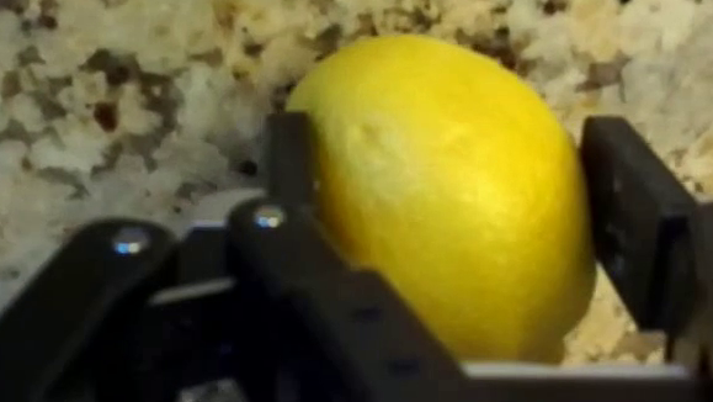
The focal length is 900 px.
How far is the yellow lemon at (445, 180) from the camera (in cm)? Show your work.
Actual size ≈ 6.5 cm
Endpoints: (314, 66), (589, 305)
Apparent size = √((589 - 314)² + (305 - 66)²) = 364 px
Distance = focal length · actual size / apparent size = 900 · 6.5 / 364 = 16.1 cm
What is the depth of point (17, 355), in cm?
9.5
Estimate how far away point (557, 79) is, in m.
0.206
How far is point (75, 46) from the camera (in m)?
0.189
